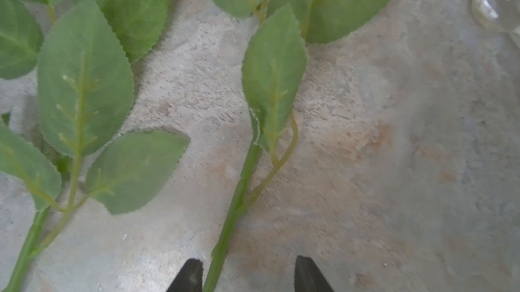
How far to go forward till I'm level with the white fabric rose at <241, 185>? 3.2 centimeters.
